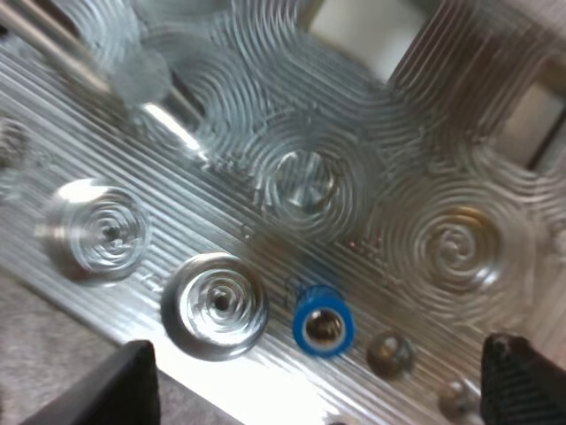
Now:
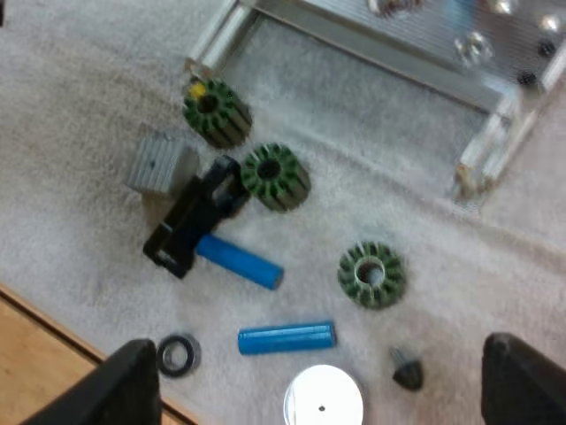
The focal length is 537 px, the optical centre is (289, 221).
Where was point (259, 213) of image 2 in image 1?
out of view
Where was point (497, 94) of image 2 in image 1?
out of view
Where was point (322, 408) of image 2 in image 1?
out of view
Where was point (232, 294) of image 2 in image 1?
out of view
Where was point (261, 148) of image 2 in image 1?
out of view
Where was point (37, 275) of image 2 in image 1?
out of view
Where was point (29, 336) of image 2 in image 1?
out of view
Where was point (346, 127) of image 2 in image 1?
out of view
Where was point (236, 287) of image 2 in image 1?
out of view
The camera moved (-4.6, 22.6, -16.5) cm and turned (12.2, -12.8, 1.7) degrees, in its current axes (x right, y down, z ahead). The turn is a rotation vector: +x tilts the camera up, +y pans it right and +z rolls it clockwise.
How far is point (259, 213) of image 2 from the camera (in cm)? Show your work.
Match in image 1: out of view, so can't triangulate
Depth by eye ≈ 39.1 cm
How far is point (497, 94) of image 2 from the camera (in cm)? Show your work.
Match in image 1: out of view, so can't triangulate
Depth by eye ≈ 32.4 cm
